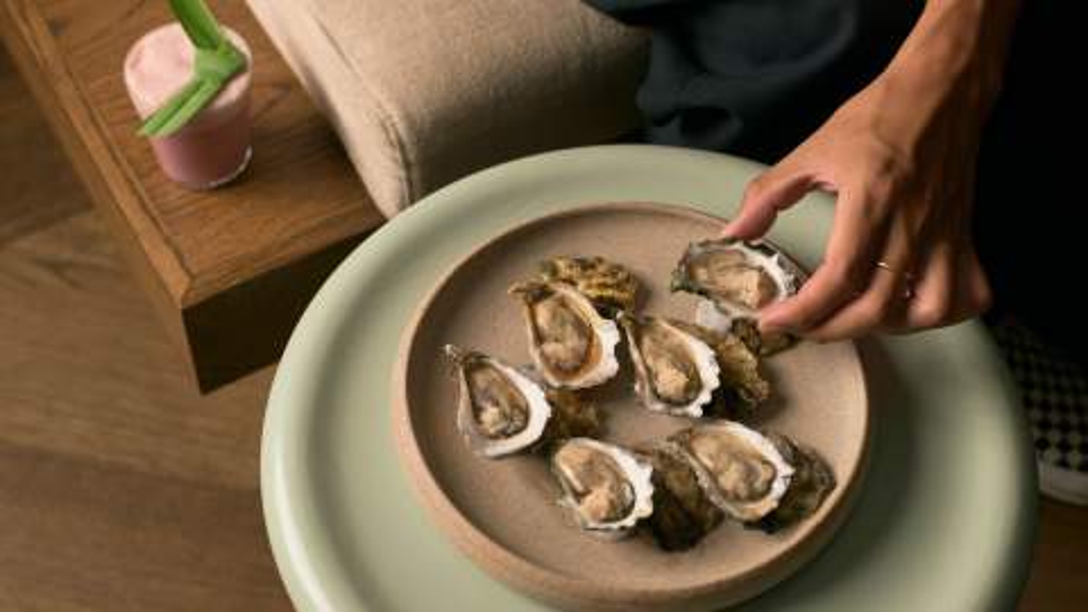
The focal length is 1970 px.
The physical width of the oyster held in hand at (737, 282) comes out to 4.8 centimeters.
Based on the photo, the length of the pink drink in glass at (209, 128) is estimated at 10.8 centimeters.
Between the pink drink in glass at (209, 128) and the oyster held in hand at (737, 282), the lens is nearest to the oyster held in hand.
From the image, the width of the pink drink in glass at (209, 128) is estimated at 7.6 centimeters.
